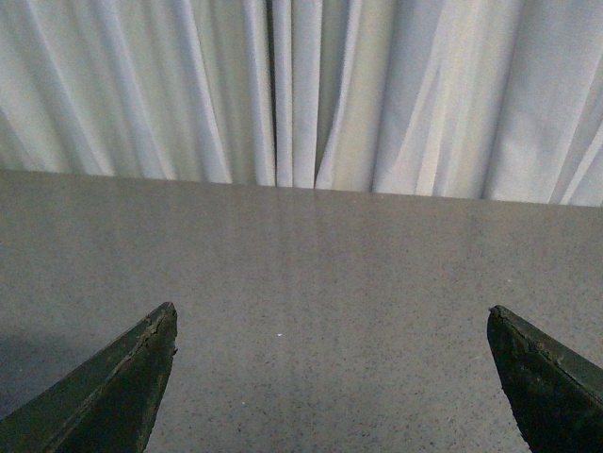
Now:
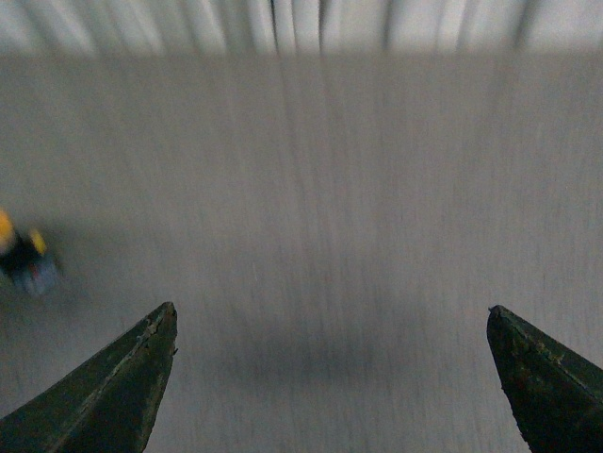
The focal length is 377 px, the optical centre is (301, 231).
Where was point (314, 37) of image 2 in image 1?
[309, 179]
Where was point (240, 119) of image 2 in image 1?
[240, 246]
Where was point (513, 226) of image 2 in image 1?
[490, 357]
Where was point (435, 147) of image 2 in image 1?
[416, 280]
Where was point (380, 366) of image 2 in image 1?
out of view
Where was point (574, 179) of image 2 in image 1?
[541, 315]
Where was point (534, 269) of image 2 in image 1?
hidden
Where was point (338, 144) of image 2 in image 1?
[328, 274]
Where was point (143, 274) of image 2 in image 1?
hidden
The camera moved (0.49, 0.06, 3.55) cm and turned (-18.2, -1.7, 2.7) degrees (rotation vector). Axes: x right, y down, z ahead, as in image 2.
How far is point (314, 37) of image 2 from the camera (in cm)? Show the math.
Match in image 1: (309, 179)
Lens distortion: small
Without the rotation = (309, 179) rotated by (18.2, 1.7, -2.7) degrees = (316, 46)
Shift in y = 46 - 37 = 9 px, too small to triangulate
Depth ≈ 57.3 cm
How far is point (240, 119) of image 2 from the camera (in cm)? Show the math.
Match in image 1: (240, 246)
Lens distortion: small
Without the rotation = (240, 246) rotated by (18.2, 1.7, -2.7) degrees = (247, 126)
Shift in x = 247 - 240 = 7 px, too small to triangulate
Depth ≈ 48.1 cm
